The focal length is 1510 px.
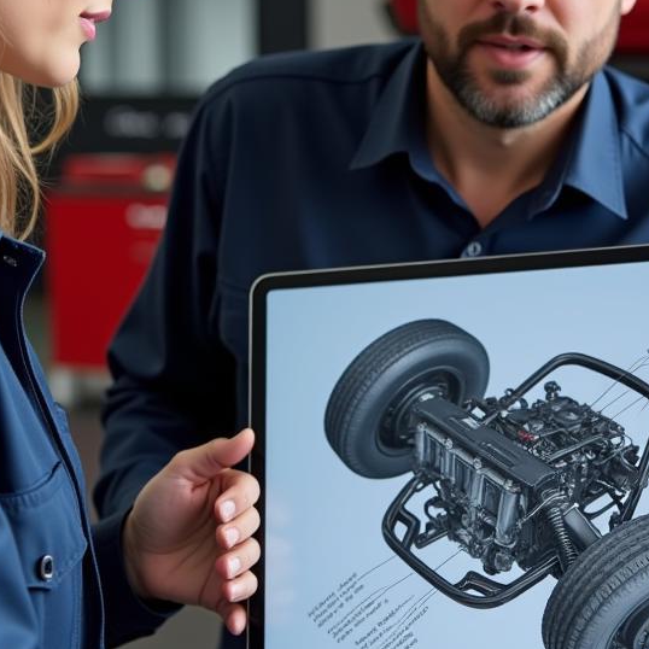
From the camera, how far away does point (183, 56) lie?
11006 millimetres

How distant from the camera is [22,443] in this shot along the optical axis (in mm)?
1049

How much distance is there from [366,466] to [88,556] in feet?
0.93

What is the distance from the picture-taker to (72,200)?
7759 mm

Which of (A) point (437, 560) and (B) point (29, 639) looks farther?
(A) point (437, 560)

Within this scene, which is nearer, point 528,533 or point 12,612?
point 12,612

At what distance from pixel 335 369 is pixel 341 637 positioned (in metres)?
0.24

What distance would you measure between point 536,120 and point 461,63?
0.11m

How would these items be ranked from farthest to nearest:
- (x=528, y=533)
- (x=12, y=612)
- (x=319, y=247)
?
(x=319, y=247) → (x=528, y=533) → (x=12, y=612)

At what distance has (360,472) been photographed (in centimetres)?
137

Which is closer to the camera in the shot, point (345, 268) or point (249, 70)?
point (345, 268)

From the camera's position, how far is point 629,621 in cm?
130

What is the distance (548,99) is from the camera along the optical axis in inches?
65.8

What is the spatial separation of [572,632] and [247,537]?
0.29m

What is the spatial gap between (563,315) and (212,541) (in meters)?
0.39

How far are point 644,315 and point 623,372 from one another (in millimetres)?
54

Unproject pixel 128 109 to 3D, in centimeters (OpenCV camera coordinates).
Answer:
(-146, -160, 1110)

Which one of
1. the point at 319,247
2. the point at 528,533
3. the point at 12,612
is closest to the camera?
the point at 12,612

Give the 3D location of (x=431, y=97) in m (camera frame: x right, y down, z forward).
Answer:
(0.13, -0.27, 1.79)

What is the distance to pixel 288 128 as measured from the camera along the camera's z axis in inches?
70.7

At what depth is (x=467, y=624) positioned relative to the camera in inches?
52.4

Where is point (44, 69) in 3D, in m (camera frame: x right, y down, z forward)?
(-0.21, -0.19, 1.11)

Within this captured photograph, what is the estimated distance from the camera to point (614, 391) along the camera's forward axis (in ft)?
4.45
